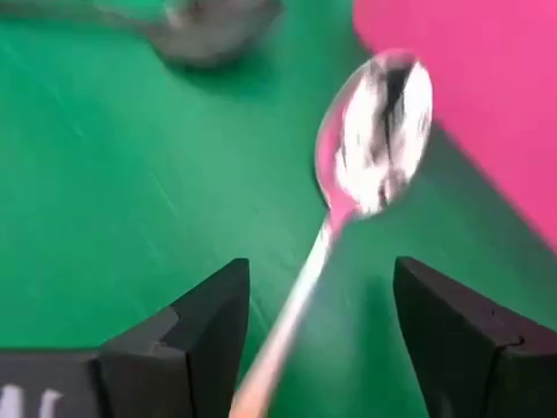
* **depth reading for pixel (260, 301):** 12.1 centimeters
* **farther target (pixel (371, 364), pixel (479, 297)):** Pixel (371, 364)
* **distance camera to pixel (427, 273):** 9.1 centimeters
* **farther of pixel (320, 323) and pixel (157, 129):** Pixel (157, 129)
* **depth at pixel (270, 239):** 12.9 centimeters
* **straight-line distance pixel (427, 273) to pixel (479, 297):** 1.5 centimeters
